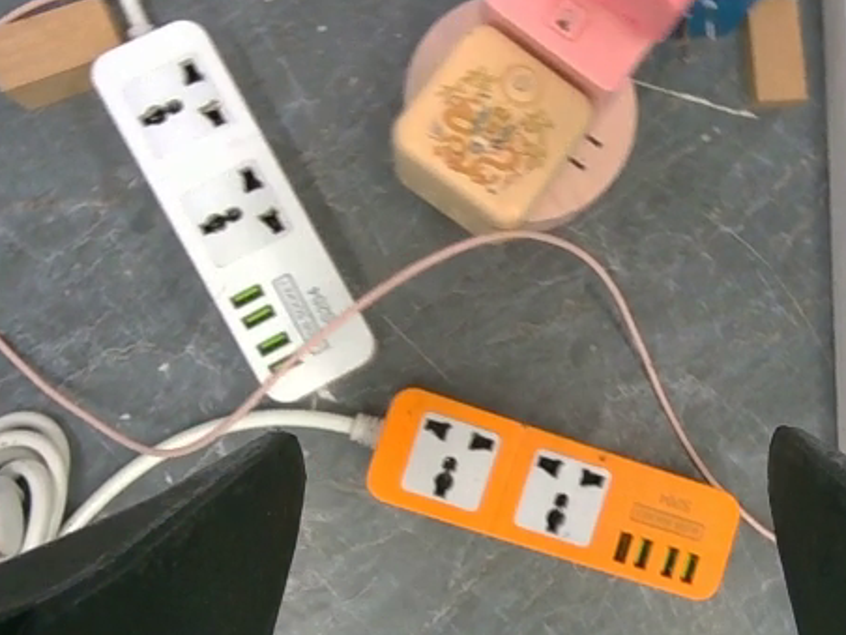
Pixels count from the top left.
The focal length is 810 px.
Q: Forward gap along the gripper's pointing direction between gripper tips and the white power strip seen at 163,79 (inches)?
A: 8.3 inches
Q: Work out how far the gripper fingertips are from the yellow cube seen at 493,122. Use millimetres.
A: 168 millimetres
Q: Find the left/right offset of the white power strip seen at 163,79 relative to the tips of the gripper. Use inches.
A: 5.9 inches to the left
